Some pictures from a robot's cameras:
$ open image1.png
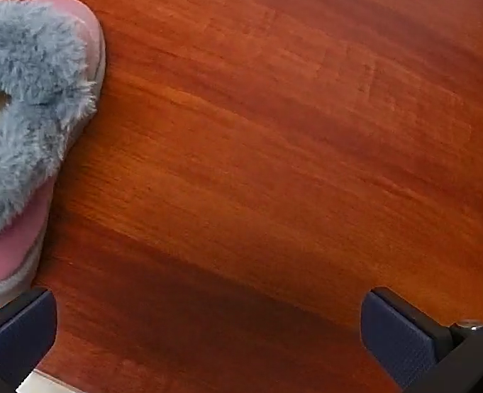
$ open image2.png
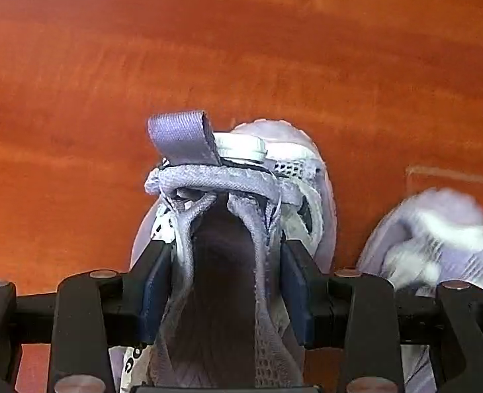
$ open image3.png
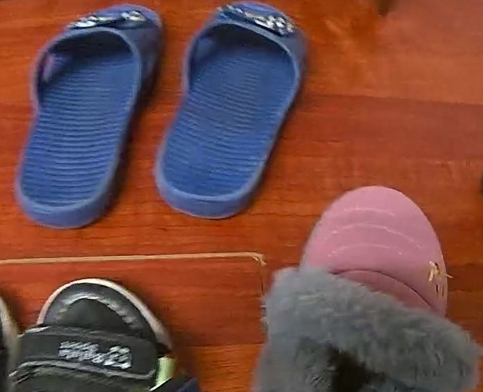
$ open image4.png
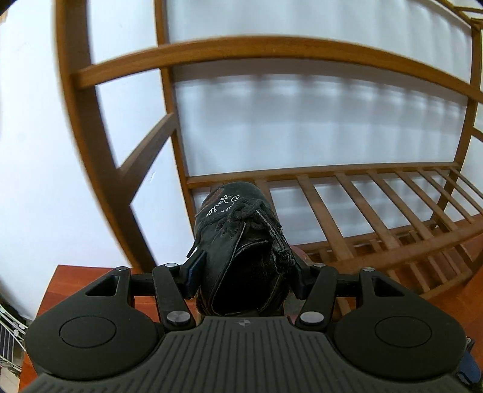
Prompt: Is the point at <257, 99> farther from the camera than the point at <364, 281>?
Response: Yes.

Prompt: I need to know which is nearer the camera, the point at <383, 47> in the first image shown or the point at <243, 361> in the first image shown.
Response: The point at <243, 361> in the first image shown.

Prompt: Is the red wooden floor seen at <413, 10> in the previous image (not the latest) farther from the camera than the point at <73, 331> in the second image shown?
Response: Yes.

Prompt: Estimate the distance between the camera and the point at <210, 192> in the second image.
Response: 14.3 centimeters.

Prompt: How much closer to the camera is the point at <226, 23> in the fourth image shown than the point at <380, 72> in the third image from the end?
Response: 8.0 centimeters.

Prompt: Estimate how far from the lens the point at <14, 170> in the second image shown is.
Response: 26.4 centimeters.

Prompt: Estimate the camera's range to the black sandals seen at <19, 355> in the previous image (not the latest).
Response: 21.7 centimeters.

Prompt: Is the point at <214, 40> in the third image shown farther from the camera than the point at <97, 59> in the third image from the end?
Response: Yes.

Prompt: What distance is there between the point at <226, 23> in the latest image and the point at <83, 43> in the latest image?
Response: 23.6 centimeters.

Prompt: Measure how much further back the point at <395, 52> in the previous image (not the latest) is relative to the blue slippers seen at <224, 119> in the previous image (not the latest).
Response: 7.6 centimeters.

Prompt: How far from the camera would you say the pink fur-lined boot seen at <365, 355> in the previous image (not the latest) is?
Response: 17.5 centimeters.

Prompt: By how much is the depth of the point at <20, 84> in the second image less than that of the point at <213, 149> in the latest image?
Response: 6.9 centimeters.

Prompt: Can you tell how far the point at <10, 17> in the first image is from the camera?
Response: 18.6 centimeters.

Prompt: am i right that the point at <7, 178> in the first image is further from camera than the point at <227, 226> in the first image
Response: No.

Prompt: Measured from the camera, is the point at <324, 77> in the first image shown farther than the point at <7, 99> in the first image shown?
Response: Yes.

